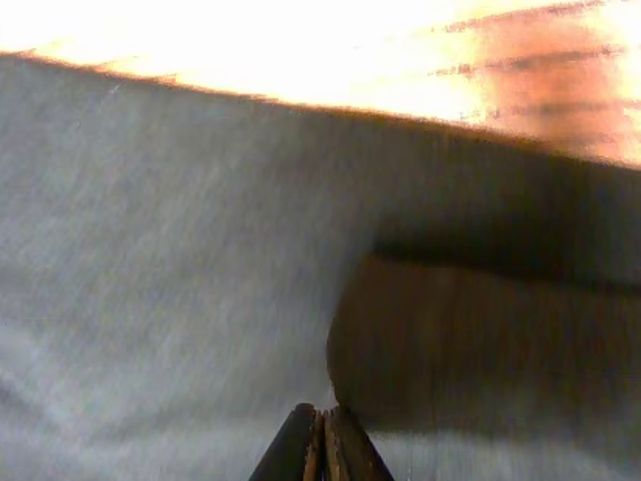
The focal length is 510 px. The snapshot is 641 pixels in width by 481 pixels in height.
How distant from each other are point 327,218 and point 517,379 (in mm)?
53

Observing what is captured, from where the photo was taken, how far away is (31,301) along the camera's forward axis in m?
0.143

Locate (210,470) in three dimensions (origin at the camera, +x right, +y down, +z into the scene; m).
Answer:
(-0.030, 0.064, 0.139)

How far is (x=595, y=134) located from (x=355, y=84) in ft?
0.153

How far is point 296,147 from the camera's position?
112mm

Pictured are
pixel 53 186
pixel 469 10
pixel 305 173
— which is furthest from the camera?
pixel 53 186

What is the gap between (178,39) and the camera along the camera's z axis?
116mm

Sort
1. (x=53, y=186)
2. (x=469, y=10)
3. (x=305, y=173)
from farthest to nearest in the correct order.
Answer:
(x=53, y=186) > (x=305, y=173) > (x=469, y=10)

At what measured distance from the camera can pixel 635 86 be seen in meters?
0.087

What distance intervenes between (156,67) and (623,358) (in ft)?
0.392

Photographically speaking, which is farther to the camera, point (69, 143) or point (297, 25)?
point (69, 143)

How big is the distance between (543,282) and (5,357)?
148 millimetres

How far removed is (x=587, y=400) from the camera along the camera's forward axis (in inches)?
3.98

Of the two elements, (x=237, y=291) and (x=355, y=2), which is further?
(x=237, y=291)

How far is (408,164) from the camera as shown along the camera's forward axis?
10.4 cm

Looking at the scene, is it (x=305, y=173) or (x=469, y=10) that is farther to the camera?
(x=305, y=173)

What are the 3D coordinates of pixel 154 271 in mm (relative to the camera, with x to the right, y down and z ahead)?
(-43, 8, 130)

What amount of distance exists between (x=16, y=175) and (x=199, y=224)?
0.192 ft

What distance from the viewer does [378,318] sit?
0.372 ft

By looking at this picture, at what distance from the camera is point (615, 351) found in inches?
3.86

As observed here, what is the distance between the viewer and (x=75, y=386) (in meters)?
0.142

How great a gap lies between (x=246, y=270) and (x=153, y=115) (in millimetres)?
44

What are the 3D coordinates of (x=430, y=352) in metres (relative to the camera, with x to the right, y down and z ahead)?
(0.024, 0.025, 0.110)
